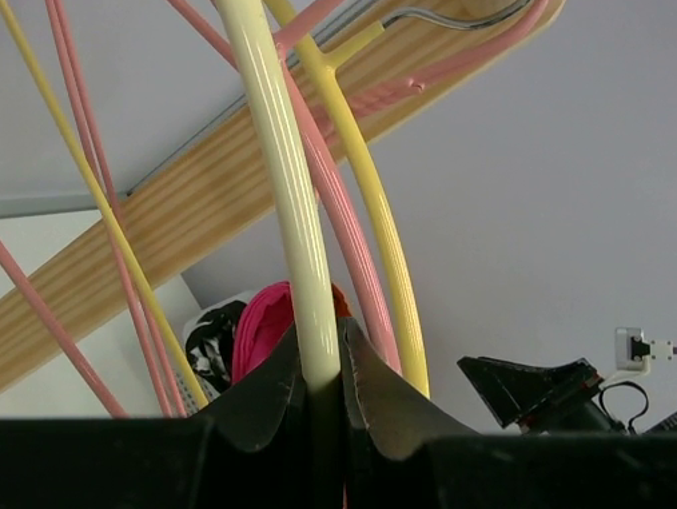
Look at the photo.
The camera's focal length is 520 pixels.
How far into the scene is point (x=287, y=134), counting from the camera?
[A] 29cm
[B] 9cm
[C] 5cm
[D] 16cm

[B]

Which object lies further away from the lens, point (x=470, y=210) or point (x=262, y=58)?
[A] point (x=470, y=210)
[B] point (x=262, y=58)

[A]

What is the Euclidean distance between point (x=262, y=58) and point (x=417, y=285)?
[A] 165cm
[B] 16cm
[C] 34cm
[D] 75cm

[D]

